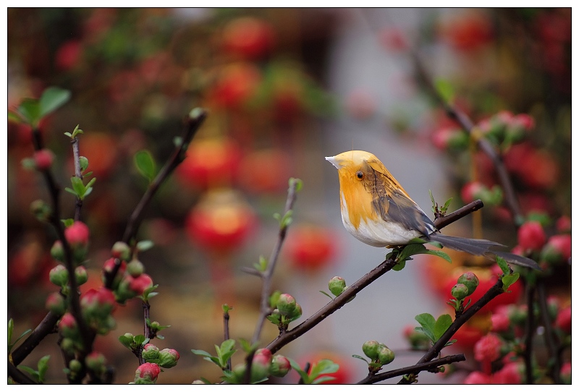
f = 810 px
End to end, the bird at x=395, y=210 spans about 13.1 centimetres.
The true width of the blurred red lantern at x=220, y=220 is 8.1 centimetres.
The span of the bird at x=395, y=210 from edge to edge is 3.3 centimetres.
